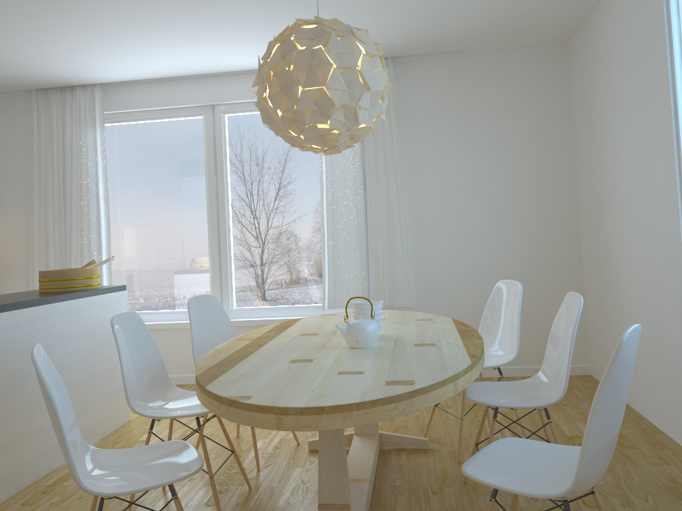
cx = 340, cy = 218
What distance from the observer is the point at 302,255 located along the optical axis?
5174 millimetres

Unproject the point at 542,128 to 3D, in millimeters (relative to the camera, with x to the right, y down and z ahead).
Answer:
(1663, -746, 4865)

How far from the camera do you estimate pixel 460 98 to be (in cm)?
496

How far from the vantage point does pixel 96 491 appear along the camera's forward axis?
170 cm

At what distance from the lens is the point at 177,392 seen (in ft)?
9.46

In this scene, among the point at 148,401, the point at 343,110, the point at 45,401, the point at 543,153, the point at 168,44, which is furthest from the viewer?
the point at 543,153

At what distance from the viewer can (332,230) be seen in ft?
16.4

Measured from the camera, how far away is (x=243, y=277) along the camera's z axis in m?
5.24

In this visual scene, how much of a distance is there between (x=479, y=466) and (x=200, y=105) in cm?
426

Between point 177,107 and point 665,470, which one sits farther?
point 177,107

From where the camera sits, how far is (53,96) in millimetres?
5354

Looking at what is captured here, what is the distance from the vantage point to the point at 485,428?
3574mm

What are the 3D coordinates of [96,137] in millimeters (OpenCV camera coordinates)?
(-2192, -726, 5279)

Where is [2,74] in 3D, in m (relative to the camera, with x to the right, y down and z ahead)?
(-2.79, -1.19, 4.86)

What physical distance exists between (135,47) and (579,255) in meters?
3.83

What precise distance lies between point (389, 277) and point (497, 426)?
159 cm

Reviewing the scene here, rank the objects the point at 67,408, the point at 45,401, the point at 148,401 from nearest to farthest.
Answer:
1. the point at 45,401
2. the point at 67,408
3. the point at 148,401

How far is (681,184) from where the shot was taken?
113 inches

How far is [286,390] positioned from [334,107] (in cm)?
123

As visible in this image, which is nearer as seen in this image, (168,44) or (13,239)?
(168,44)

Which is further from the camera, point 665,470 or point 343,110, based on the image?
point 665,470

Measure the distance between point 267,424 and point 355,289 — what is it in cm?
326

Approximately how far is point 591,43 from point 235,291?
3486mm
